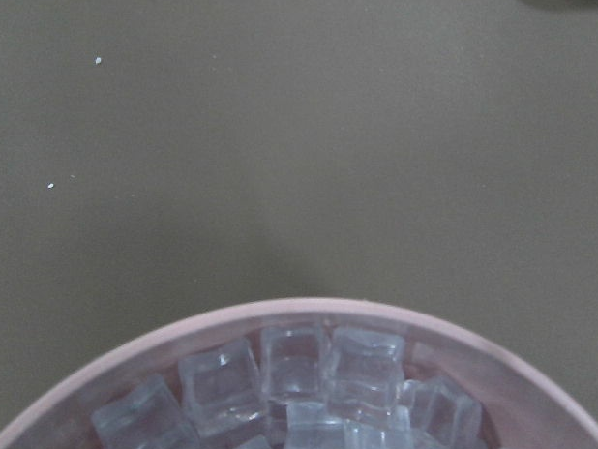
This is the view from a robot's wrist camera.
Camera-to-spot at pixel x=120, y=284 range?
Roughly 20.9 centimetres.
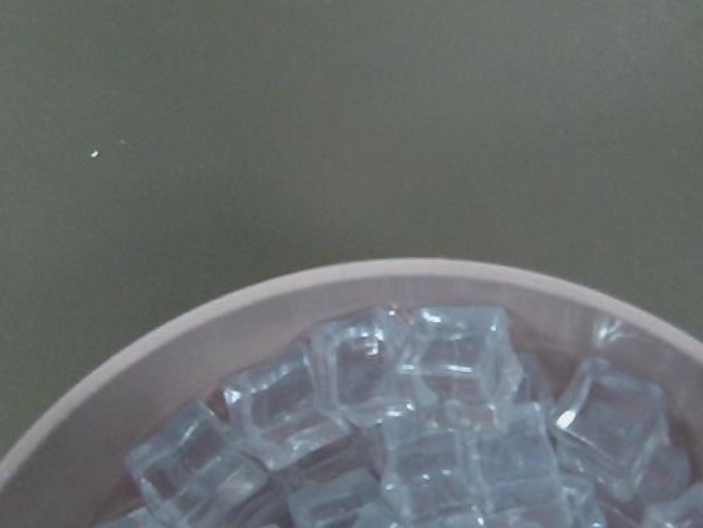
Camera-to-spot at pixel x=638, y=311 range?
Roughly 21.9 centimetres.
